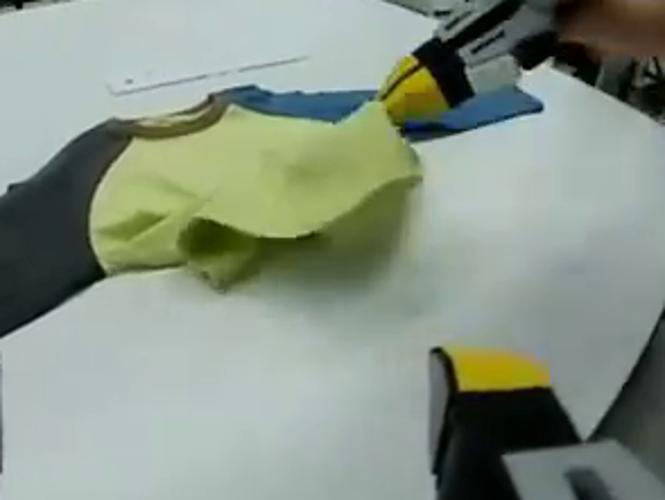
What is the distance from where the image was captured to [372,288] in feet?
1.10

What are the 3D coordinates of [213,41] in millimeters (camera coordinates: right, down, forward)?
(-182, -331, 691)

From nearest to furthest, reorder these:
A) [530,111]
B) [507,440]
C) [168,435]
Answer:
[507,440] → [168,435] → [530,111]

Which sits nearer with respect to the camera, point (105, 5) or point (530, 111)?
point (530, 111)

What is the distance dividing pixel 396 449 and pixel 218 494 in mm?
96

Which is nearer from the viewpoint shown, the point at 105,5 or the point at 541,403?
the point at 541,403

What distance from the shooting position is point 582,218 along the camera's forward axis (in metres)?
0.43

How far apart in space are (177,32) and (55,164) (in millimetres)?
448

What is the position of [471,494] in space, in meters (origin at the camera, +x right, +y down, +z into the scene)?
(0.031, 0.050, 0.085)

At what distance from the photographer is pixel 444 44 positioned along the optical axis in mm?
292

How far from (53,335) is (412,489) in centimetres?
22.8

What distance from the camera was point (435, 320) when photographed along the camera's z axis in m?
0.32

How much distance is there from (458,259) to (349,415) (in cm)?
16.4

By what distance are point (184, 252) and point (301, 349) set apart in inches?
4.13

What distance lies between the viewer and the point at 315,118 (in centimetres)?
50.7

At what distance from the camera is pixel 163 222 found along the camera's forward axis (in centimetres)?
32.2

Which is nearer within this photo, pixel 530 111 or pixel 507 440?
pixel 507 440

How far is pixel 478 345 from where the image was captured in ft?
1.01

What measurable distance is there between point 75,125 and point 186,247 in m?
0.25

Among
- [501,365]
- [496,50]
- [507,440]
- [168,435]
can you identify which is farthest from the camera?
[496,50]

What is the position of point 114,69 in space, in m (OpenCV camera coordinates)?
(-0.298, -0.247, 0.574)

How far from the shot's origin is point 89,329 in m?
0.27

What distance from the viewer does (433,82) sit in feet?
0.92
